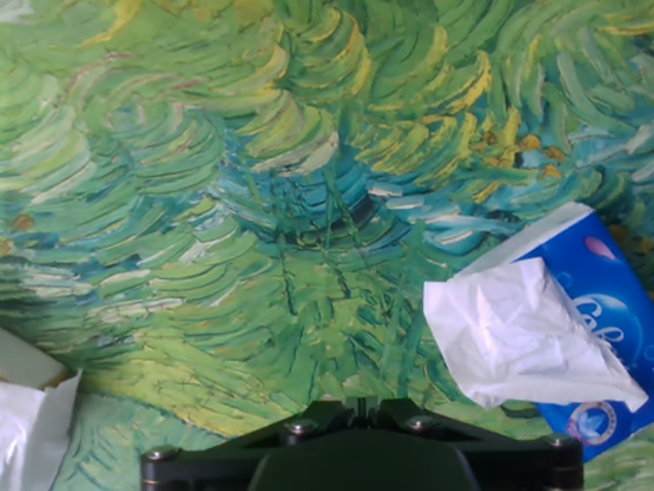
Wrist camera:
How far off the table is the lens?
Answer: 39.4 cm.
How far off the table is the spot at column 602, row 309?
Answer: 4.5 cm.
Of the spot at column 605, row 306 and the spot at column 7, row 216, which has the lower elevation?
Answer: The spot at column 7, row 216.
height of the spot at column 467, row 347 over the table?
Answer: 4.1 cm.
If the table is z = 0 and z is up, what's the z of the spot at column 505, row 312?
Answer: 4.8 cm.
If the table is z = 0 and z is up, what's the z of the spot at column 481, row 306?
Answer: 4.5 cm.
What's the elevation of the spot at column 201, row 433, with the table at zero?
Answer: 0.0 cm.
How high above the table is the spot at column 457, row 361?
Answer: 4.5 cm.
